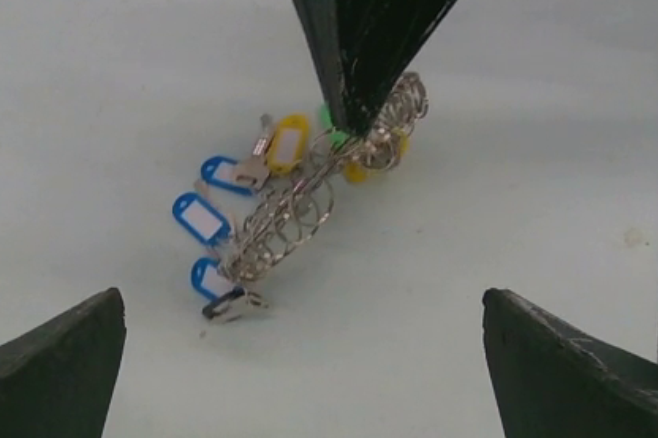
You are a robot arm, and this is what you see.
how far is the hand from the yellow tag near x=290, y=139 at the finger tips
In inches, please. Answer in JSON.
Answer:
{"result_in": 11.3}
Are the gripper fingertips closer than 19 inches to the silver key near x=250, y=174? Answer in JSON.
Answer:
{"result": true}
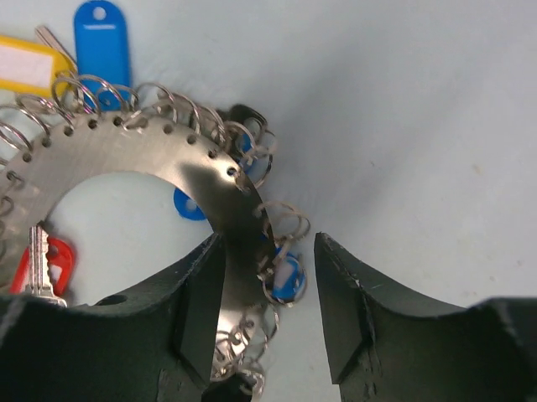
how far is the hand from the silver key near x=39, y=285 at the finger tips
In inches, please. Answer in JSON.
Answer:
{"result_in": 4.5}
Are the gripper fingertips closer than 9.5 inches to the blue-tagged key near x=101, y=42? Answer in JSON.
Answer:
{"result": true}
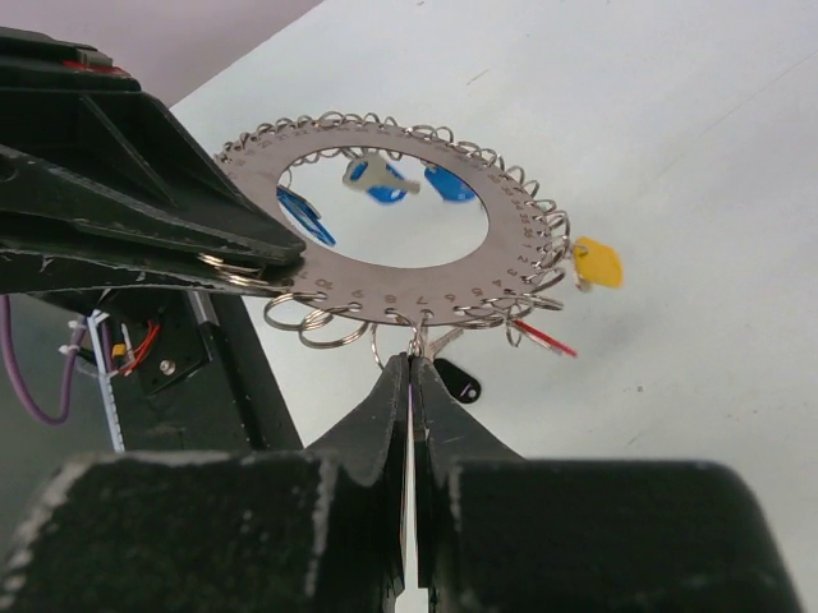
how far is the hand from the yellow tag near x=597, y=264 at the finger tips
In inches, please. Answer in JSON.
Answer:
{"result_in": 11.6}
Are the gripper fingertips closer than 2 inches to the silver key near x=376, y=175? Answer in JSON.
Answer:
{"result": false}
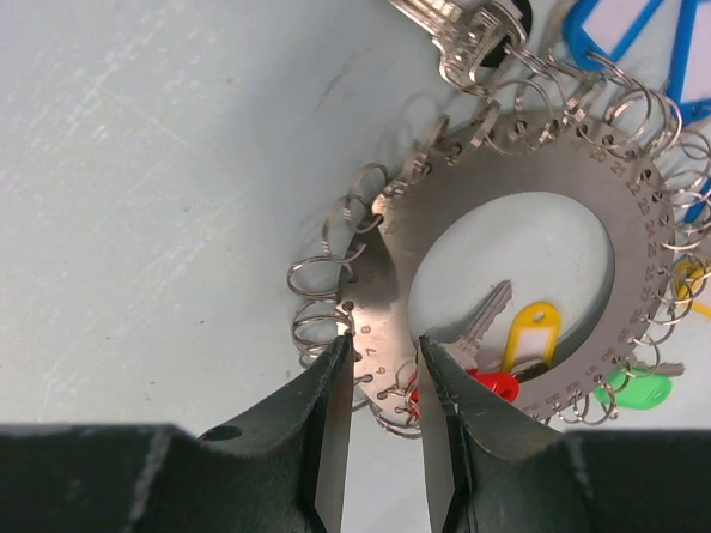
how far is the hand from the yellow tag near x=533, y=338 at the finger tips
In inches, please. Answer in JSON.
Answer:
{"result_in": 3.3}
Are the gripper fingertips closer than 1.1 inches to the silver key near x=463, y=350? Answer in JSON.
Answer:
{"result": false}
